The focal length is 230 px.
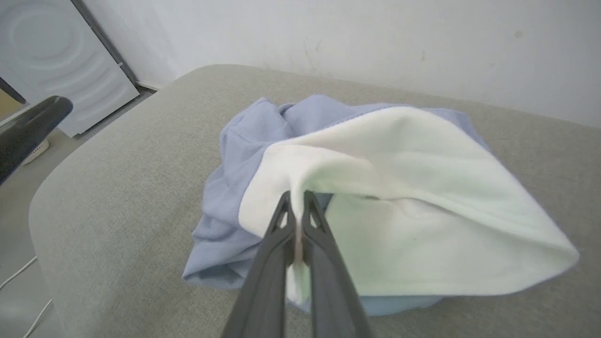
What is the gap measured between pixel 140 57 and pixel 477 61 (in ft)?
4.668

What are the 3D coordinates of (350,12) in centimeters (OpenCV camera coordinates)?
(9.2, -32.5, 42.3)

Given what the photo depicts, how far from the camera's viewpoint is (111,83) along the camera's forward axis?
1.445 metres

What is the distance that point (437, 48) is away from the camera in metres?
0.384

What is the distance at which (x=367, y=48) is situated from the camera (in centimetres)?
45.4

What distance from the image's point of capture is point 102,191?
0.337 metres

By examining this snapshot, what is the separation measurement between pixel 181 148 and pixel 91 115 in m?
1.603

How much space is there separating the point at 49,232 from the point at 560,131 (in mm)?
637

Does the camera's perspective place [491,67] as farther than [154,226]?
Yes

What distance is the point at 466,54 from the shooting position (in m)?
0.365

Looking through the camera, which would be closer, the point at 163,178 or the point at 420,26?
the point at 163,178

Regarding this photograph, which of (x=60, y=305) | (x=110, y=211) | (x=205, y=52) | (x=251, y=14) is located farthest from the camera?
(x=205, y=52)

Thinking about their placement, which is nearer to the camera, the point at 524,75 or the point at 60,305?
the point at 60,305

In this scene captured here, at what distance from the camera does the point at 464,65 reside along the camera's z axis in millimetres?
378

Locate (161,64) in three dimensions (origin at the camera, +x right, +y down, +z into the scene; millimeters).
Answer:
(-657, -572, 1056)

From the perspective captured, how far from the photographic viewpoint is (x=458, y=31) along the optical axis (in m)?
0.349

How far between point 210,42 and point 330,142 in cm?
80.1

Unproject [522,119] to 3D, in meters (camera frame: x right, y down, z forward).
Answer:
(0.227, -0.069, 0.228)

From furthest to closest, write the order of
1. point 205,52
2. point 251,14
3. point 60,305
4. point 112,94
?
point 112,94 > point 205,52 > point 251,14 > point 60,305

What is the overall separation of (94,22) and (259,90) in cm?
141.0

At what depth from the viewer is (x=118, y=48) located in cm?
123.6

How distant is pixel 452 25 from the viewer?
0.349 m

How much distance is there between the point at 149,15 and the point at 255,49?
53.1cm
